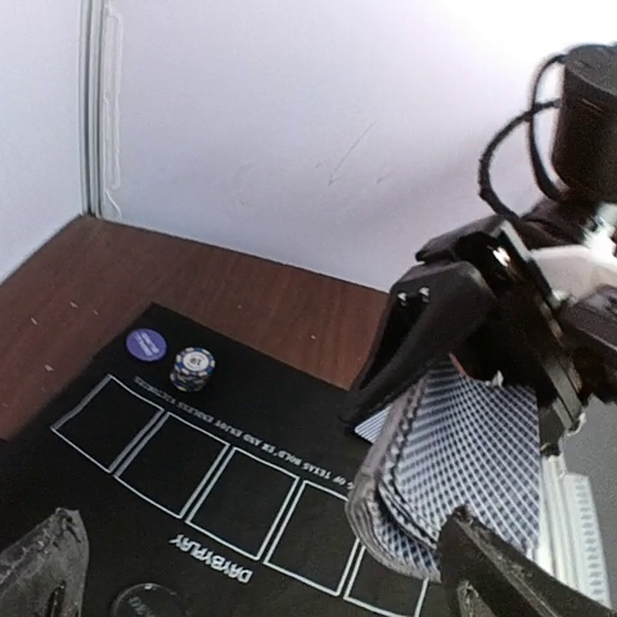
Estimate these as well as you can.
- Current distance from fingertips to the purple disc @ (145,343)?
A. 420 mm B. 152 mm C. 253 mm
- A
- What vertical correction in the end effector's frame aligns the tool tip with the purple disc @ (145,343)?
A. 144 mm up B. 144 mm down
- B
